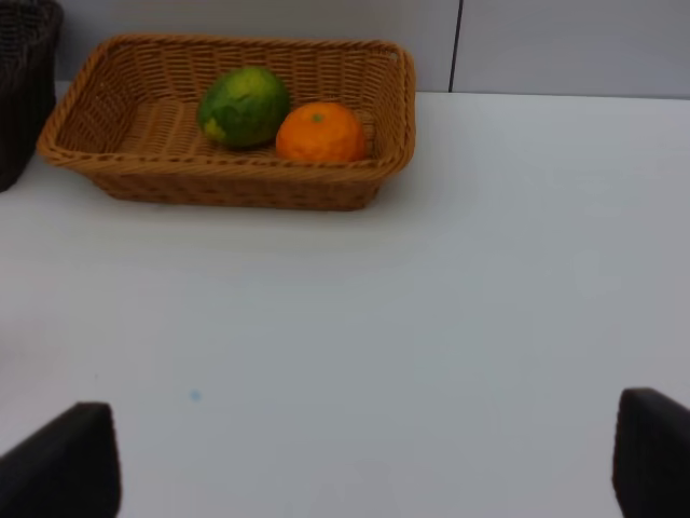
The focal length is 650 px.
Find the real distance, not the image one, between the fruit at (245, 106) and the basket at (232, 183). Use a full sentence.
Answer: The 3D distance between the fruit at (245, 106) and the basket at (232, 183) comes to 7.7 centimeters.
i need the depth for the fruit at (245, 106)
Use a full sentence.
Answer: The camera is separated from the fruit at (245, 106) by 55.4 centimeters.
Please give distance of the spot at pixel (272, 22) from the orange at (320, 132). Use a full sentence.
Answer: The distance from the spot at pixel (272, 22) to the orange at (320, 132) is 18.5 centimeters.
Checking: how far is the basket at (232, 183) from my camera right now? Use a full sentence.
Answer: The basket at (232, 183) sits 52.2 centimeters from the camera.
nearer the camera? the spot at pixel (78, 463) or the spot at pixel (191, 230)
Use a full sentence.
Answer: The nearer to the camera, of the spot at pixel (78, 463) and the spot at pixel (191, 230), is the spot at pixel (78, 463).
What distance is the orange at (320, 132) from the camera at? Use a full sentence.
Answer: In this image, the depth of the orange at (320, 132) is roughly 52.3 centimeters.
